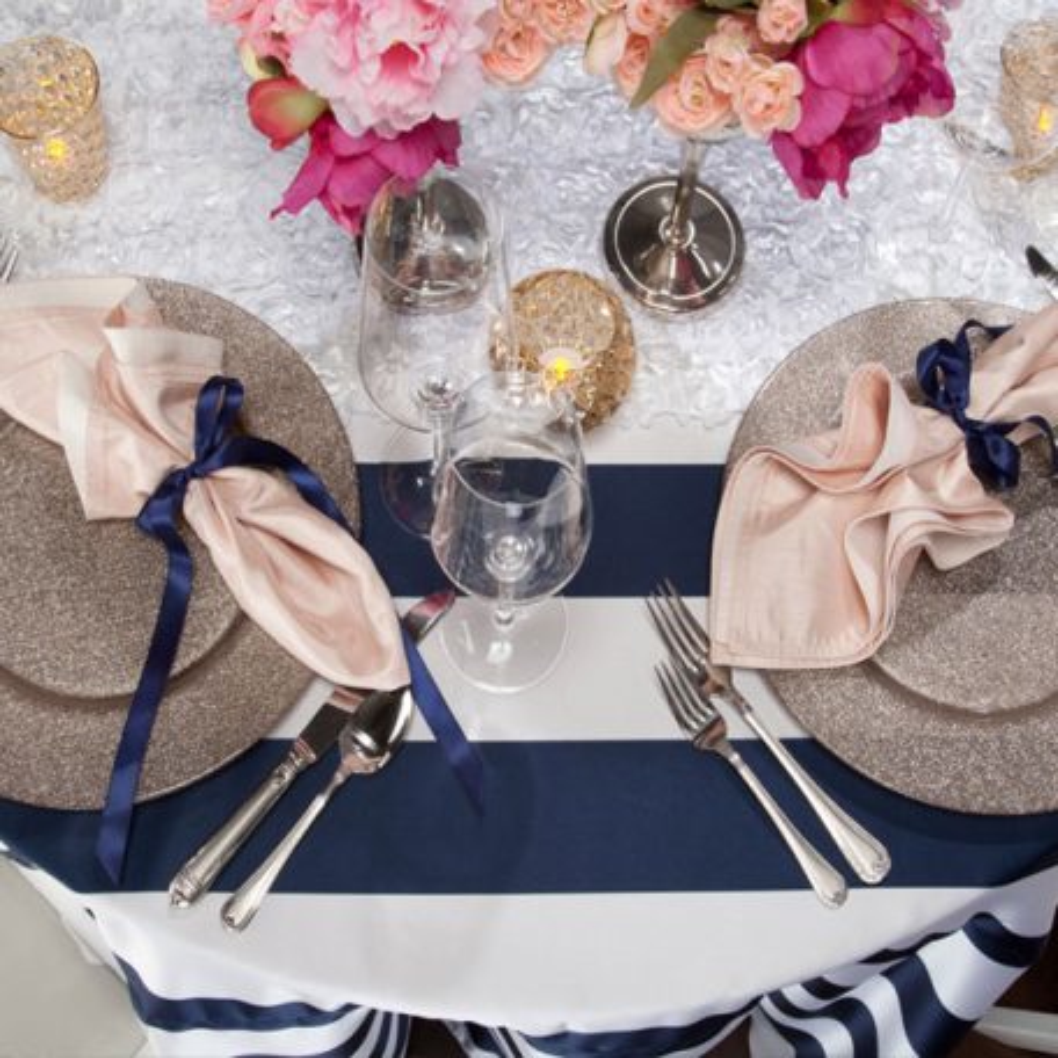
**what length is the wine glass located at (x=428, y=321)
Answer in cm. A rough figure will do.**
Approximately 20 cm.

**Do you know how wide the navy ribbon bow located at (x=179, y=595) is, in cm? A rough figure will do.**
Approximately 14 cm.

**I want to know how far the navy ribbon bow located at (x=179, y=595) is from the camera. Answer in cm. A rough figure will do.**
Approximately 115 cm.

